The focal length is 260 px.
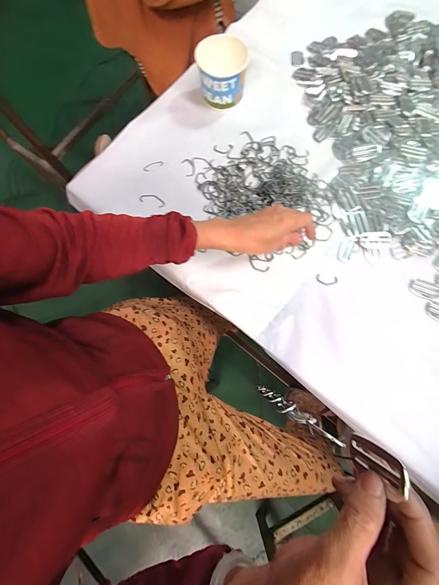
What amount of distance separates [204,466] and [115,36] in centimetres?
94.4

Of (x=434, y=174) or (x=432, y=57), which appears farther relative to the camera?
(x=432, y=57)

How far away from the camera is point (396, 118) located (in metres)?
0.481

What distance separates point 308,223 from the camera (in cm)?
36.6

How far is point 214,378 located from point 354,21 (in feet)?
3.787

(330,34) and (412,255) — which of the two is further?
(330,34)

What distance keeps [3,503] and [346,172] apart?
58.9 cm

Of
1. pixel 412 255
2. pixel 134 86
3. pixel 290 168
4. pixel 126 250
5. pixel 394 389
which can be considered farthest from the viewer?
pixel 134 86

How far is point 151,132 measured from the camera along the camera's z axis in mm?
500

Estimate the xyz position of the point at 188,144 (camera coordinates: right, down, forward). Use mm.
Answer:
(-58, -281, 493)

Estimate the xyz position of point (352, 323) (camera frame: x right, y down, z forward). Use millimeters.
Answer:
(207, 48, 404)

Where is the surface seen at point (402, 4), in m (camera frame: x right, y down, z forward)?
(0.405, -0.638, 0.576)

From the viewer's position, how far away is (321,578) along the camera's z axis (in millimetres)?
140

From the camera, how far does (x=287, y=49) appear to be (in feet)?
1.810

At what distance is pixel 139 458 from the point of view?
33.1 centimetres

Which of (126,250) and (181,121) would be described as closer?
(126,250)

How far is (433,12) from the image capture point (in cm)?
56.3

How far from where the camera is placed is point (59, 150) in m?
1.036

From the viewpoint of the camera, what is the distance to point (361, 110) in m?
0.489

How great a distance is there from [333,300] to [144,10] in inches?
26.76

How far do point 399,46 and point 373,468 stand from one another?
2.500 feet

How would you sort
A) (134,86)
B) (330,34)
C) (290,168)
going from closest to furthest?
1. (290,168)
2. (330,34)
3. (134,86)

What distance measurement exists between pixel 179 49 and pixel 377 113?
49.1 cm
